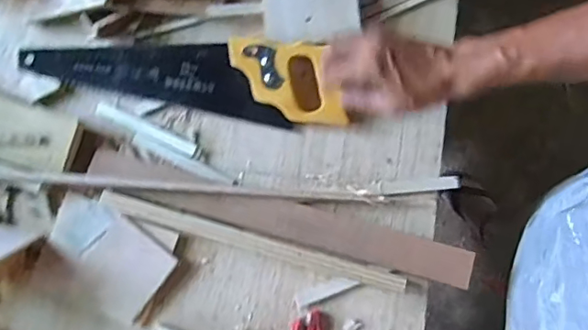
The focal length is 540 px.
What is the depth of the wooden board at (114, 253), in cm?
61.9
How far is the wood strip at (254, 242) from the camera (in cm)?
59.5
